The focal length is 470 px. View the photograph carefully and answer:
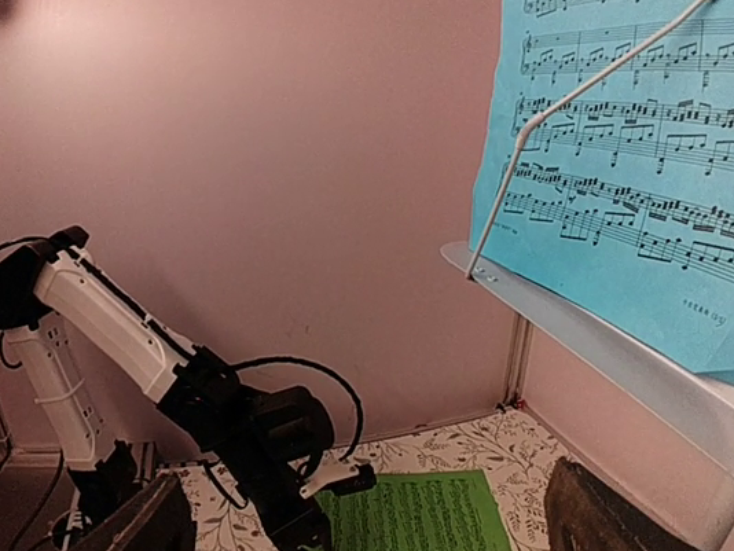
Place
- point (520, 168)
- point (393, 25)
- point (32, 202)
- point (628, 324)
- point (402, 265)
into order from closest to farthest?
point (628, 324), point (520, 168), point (32, 202), point (393, 25), point (402, 265)

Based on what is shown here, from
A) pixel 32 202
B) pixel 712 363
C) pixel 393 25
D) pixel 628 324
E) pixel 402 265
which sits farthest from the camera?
pixel 402 265

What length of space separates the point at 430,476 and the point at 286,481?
33.1cm

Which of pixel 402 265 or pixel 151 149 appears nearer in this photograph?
pixel 151 149

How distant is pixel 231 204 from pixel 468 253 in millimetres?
491

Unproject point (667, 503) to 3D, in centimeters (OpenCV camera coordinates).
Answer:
(47.0, 36.3, 57.3)

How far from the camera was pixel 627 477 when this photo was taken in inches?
26.06

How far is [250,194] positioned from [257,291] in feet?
0.52

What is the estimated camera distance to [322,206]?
0.74 metres

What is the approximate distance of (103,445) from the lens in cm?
48.7

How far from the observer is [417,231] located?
801 mm

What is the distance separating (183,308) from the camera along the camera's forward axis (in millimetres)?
712

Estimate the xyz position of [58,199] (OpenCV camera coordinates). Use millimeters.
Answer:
(-467, -111, 598)

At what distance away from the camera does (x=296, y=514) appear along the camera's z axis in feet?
1.50

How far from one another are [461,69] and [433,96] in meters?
0.07

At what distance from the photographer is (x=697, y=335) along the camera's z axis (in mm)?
147

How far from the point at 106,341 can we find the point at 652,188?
0.46 meters

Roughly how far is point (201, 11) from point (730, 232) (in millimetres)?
693

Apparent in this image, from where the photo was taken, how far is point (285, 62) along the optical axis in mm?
647

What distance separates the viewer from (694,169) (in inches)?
5.97

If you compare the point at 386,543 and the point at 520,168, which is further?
the point at 386,543

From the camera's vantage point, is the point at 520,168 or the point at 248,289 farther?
the point at 248,289

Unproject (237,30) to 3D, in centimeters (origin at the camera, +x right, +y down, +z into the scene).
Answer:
(-19.2, -36.0, 61.0)
